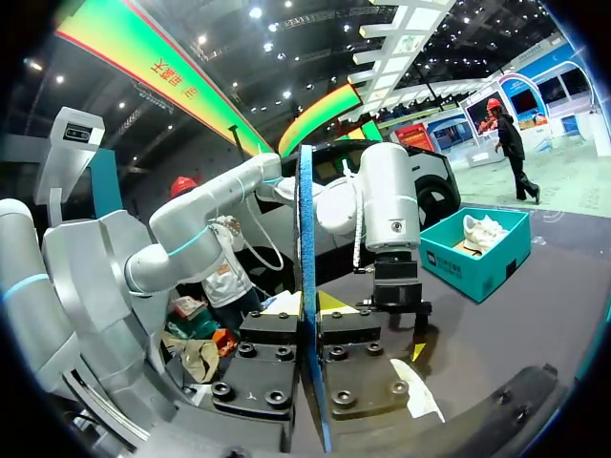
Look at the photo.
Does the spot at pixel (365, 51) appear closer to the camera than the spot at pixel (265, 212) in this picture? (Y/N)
N
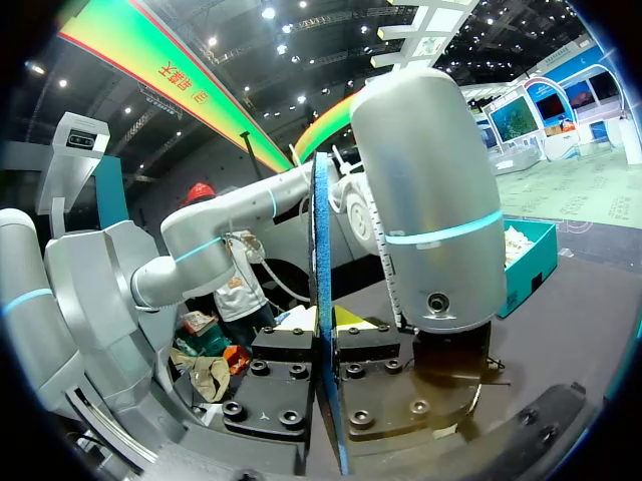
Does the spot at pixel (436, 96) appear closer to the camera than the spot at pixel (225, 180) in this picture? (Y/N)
Y
